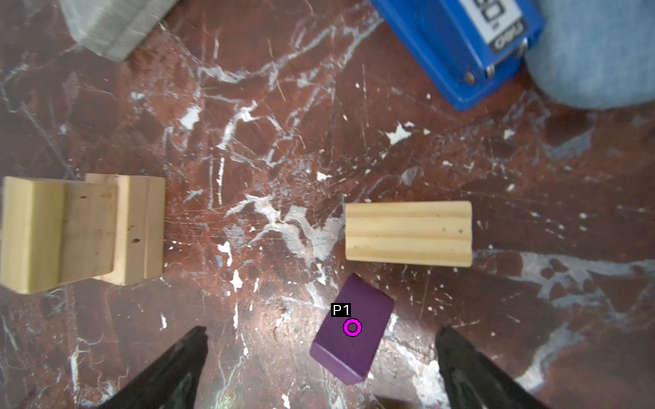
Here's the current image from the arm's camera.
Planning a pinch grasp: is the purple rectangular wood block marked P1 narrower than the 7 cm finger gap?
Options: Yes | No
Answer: Yes
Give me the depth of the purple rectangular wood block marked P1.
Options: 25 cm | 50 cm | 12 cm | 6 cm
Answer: 12 cm
